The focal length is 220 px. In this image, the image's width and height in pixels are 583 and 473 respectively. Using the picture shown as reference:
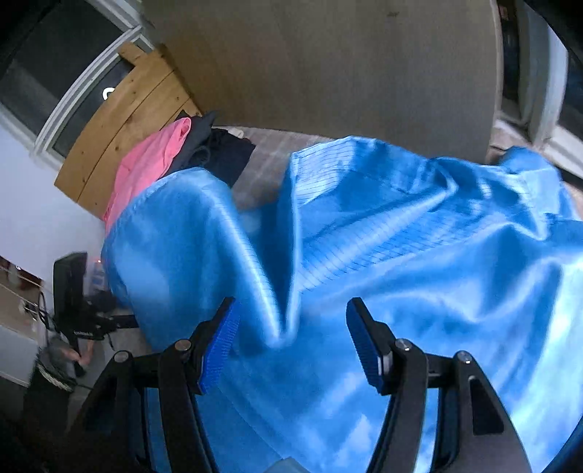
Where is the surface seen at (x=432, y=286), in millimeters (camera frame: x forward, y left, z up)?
(147, -111, -33)

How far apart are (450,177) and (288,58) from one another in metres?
0.203

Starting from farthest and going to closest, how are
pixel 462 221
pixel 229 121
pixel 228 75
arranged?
pixel 229 121 > pixel 228 75 > pixel 462 221

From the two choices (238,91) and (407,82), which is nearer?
(407,82)

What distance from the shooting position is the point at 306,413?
0.484 feet

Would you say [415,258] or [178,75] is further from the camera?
[178,75]

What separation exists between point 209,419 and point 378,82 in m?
0.371

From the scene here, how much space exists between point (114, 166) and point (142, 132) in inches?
3.72

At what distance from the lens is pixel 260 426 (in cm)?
15.6

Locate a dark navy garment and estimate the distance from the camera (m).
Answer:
(215, 149), 0.270 m

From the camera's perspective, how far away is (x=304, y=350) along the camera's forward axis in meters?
0.173

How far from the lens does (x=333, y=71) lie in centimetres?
16.5

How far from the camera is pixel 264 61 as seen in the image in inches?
8.08

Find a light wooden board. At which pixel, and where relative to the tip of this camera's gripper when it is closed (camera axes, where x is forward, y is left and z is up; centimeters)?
[124,120], offset (18.6, 34.7, 29.2)

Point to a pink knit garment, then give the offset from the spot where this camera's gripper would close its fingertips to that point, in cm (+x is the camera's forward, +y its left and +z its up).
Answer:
(146, 167), offset (8.2, 17.0, 12.5)

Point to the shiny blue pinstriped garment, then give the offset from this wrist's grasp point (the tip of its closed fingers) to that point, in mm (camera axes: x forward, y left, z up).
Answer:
(419, 233), offset (34, -105, 45)

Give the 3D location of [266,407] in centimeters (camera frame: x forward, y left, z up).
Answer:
(16.4, 2.2, -15.0)

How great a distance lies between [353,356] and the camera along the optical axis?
15.5 cm

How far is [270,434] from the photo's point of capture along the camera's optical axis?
0.149 metres

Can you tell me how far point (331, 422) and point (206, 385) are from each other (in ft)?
0.442

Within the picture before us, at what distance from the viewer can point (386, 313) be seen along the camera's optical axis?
15.7 cm
